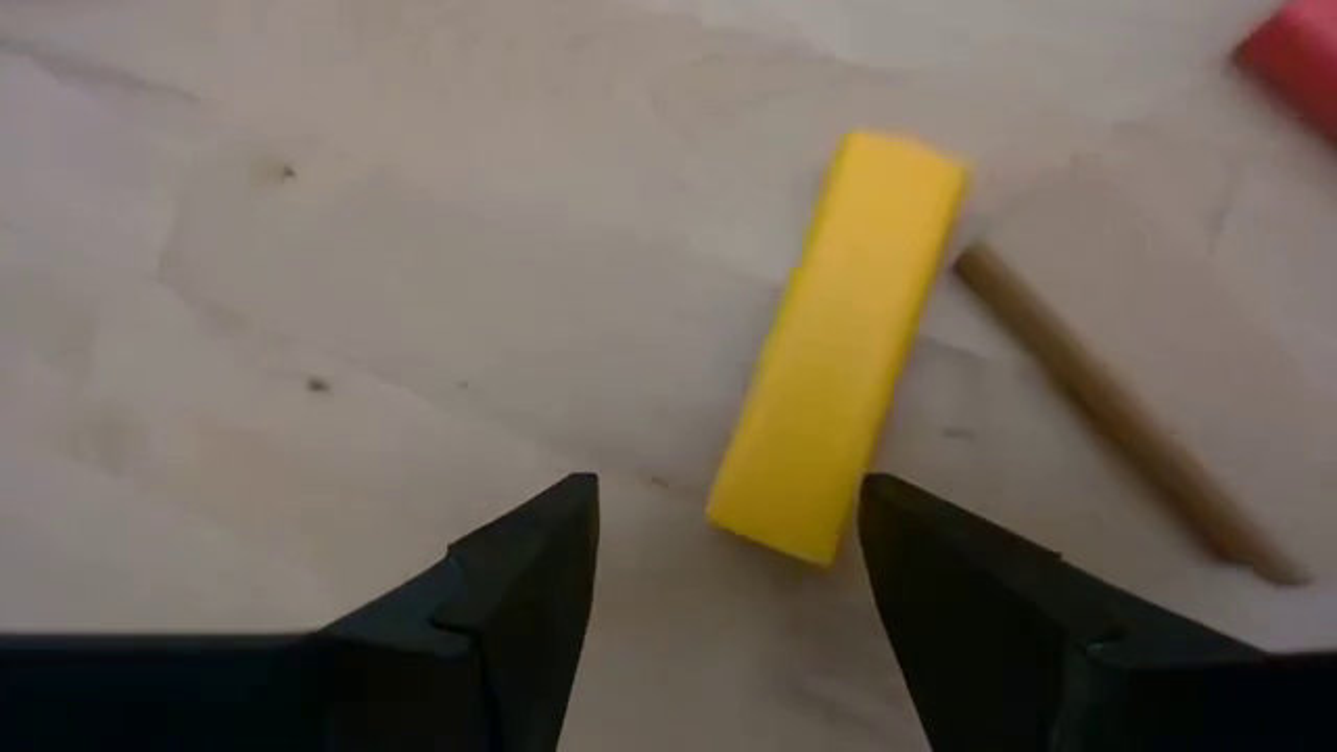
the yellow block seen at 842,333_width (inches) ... 0.8
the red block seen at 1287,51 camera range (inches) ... 4.2
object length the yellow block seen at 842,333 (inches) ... 2.7
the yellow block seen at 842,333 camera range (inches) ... 4.3
